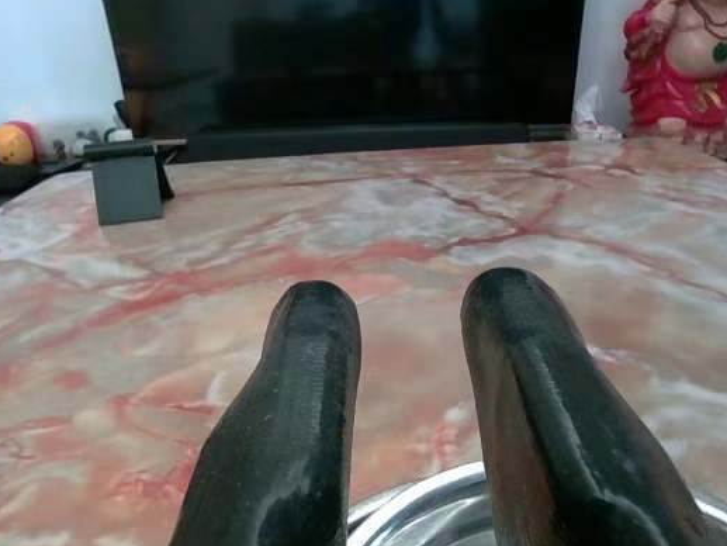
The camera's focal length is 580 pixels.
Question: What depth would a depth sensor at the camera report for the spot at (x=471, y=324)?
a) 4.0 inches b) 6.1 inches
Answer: a) 4.0 inches

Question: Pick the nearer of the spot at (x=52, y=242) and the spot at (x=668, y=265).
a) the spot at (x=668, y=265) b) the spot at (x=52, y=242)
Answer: a) the spot at (x=668, y=265)

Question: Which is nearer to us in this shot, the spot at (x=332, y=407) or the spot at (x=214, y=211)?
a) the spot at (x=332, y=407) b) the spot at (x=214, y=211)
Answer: a) the spot at (x=332, y=407)

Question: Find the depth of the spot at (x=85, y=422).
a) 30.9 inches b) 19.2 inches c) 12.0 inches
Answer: c) 12.0 inches

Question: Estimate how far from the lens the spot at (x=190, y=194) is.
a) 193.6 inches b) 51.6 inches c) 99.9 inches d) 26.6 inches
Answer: d) 26.6 inches

